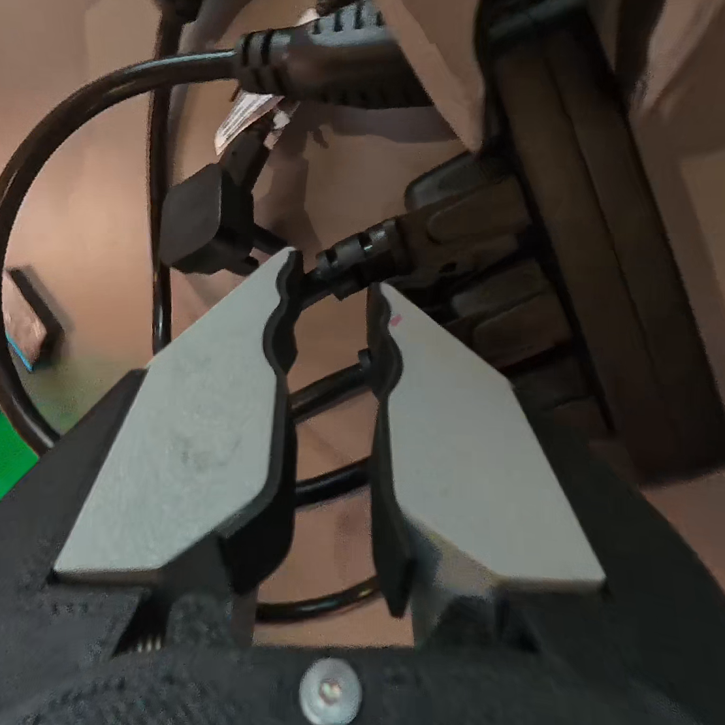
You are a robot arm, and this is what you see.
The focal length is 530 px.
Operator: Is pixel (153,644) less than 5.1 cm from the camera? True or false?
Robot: false
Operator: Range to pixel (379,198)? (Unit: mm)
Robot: 184
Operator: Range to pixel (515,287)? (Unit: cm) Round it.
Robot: 13
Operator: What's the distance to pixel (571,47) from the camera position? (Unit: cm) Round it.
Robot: 11
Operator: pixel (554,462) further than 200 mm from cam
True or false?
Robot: false
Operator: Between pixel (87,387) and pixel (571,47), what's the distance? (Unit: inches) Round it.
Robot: 12
